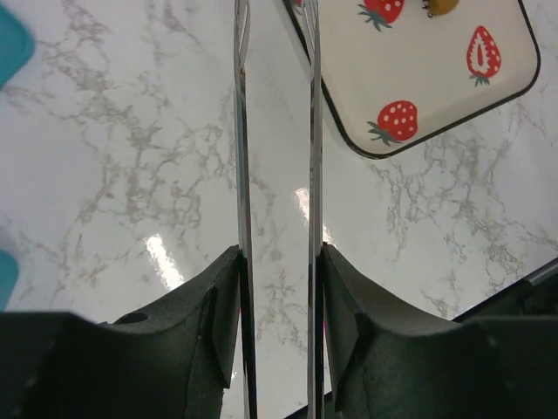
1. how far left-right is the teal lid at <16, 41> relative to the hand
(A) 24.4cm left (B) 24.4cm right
A
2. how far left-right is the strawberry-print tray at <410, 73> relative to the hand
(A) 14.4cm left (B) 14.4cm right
B
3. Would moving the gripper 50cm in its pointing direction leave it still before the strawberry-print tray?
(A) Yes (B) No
B
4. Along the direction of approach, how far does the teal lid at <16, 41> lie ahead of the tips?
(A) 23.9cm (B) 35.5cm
A
